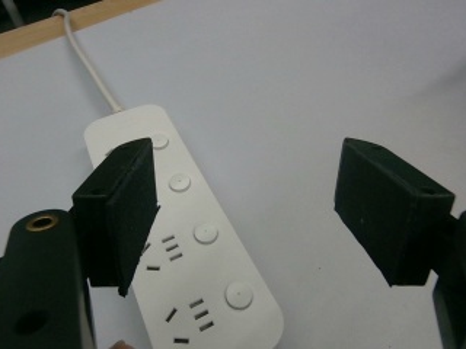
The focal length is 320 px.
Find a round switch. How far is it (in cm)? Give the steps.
Location: (238, 294)
Endpoints: (226, 295), (252, 295)
Size in the image = 252 - 226 = 26 px
True size: about 1.4 cm
Depth = focal length * true size / size in the image = 320 * 1.4 / 26 = 17.2 cm
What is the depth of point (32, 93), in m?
0.33
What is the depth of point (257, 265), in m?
0.21
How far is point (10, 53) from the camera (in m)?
0.38
